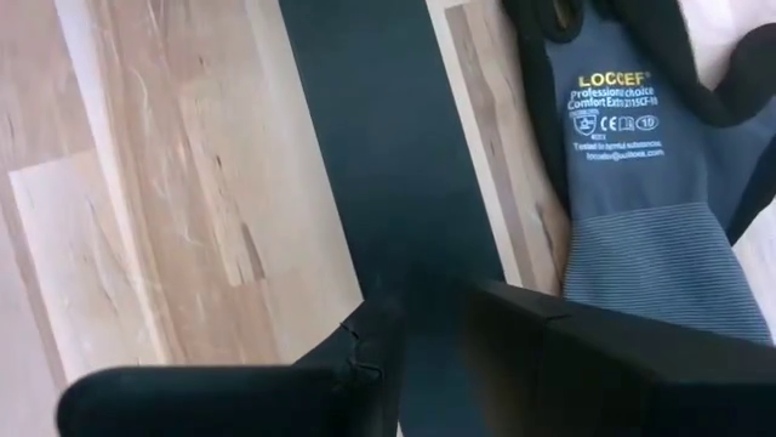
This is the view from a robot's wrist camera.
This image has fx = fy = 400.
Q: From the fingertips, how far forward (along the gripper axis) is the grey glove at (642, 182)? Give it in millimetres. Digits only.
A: 73
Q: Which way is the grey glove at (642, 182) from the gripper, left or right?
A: right
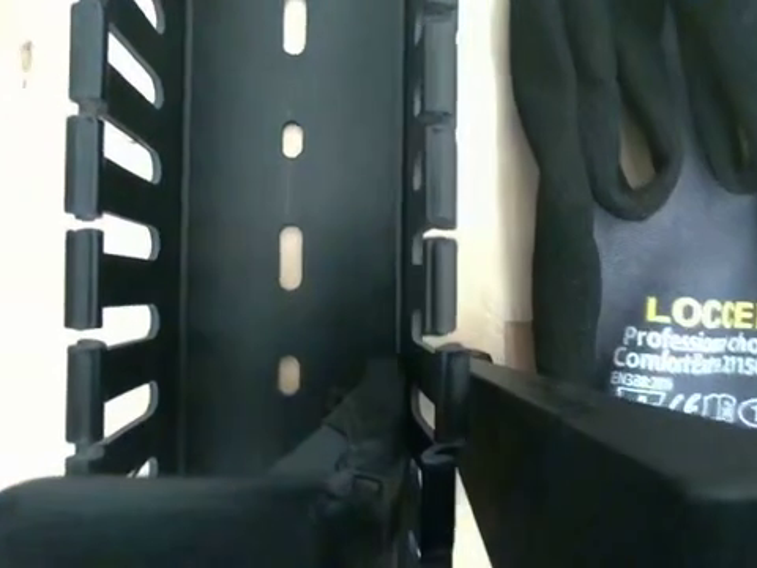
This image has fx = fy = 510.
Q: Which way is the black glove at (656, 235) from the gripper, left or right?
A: right
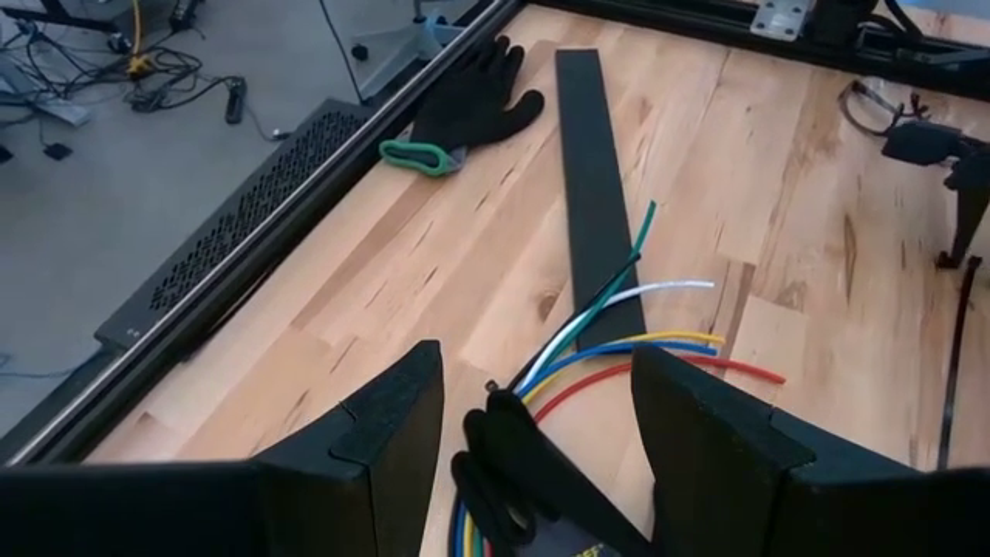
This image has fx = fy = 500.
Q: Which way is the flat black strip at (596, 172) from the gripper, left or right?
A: right
